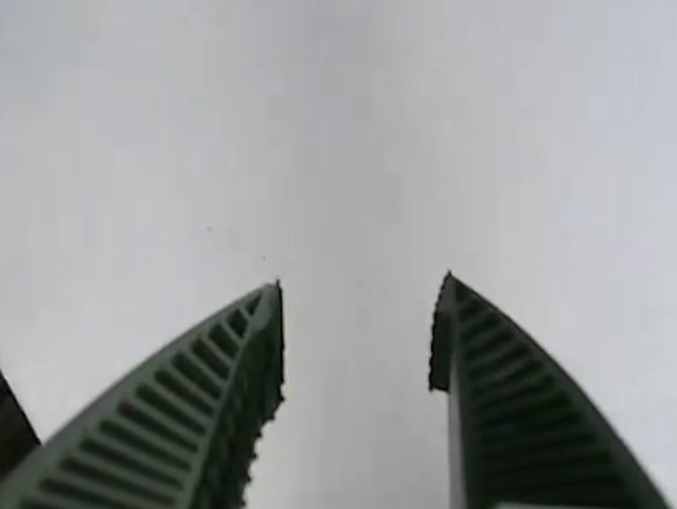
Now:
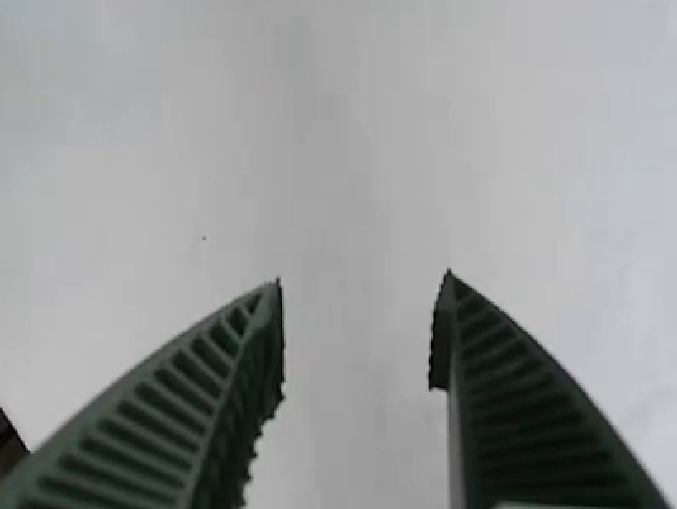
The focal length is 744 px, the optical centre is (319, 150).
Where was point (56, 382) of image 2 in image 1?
[74, 371]
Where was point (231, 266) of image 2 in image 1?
[262, 272]
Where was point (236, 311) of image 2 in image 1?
on the gripper
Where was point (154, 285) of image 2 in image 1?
[182, 283]
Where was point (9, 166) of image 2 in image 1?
[45, 149]
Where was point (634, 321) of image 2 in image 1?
[661, 364]
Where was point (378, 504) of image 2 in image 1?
out of view
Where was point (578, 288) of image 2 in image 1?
[609, 326]
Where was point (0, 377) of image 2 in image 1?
[18, 361]
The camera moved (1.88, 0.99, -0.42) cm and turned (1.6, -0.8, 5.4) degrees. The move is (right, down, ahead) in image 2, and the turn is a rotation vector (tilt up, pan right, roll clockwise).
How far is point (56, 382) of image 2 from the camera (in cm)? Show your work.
Same point in image 1: (74, 371)
Lens distortion: small
Corrected for the turn = (74, 371) rotated by (-1.6, 0.8, -5.4) degrees = (106, 415)
Shift in x = 106 - 56 = 50 px
Pixels from centre = 106 - 319 = -213 px
Depth = (focal length · move right - pixels from centre · move ahead) / shift = (744 · 1.88 - (-213) · (-0.42)) / 50 = (1398.72 - 89.46) / 50 = 1309.26 / 50 = 26.2 cm
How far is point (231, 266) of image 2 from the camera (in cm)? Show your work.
Same point in image 1: (262, 272)
Lens distortion: small
Corrected for the turn = (262, 272) rotated by (-1.6, 0.8, -5.4) degrees = (285, 298)
Shift in x = 285 - 231 = 54 px
Pixels from centre = 285 - 319 = -34 px
Depth = (focal length · move right - pixels from centre · move ahead) / shift = (744 · 1.88 - (-34) · (-0.42)) / 54 = (1398.72 - 14.28) / 54 = 1384.44 / 54 = 25.6 cm
